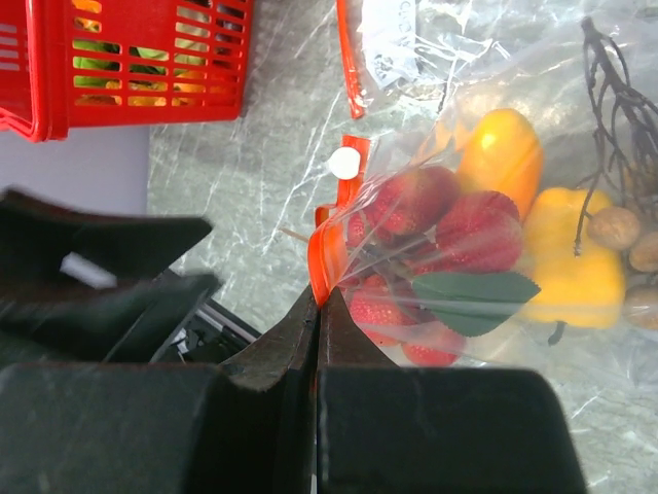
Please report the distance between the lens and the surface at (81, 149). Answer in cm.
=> 63.3 centimeters
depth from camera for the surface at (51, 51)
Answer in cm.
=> 32.0 centimeters
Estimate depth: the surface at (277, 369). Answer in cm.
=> 7.5 centimeters
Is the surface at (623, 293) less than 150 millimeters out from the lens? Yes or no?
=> no
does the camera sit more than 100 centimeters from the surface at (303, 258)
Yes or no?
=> no
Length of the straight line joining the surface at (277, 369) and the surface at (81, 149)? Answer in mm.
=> 704 millimeters
